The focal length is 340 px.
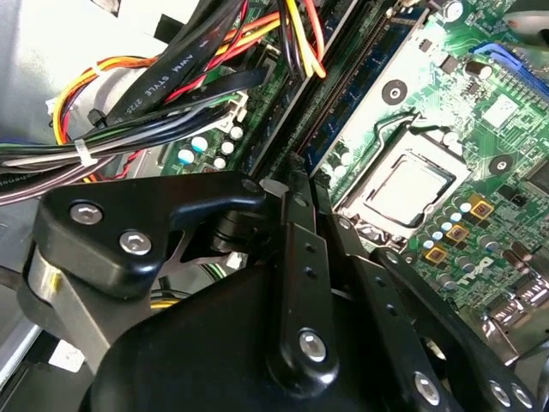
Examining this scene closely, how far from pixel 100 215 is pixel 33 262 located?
0.018 metres

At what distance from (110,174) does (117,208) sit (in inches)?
4.68

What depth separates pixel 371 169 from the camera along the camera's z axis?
0.577 feet

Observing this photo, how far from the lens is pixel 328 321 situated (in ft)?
0.236

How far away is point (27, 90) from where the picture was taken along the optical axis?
17.6 cm

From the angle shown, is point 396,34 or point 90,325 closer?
point 90,325

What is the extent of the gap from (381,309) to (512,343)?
202 mm

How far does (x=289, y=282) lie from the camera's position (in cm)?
7.7

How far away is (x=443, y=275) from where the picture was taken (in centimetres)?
21.7

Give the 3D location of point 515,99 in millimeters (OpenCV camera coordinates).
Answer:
(117, -50, 162)

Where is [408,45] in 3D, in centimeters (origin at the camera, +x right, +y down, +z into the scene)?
(6.0, -7.0, 14.8)

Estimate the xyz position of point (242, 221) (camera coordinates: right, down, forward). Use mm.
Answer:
(-10, 6, 108)

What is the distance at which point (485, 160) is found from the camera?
0.585 ft

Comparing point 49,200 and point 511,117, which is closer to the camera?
point 49,200

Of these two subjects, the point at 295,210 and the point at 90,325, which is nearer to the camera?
the point at 90,325

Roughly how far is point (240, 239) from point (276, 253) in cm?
2.0

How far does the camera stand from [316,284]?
0.267 ft

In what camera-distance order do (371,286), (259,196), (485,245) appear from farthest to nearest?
(485,245) > (259,196) > (371,286)

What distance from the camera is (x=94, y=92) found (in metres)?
0.172

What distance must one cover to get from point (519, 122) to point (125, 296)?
0.627 feet

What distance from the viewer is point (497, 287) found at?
226mm

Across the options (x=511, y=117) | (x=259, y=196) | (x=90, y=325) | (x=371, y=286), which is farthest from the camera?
(x=511, y=117)

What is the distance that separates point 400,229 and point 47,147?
0.170 meters
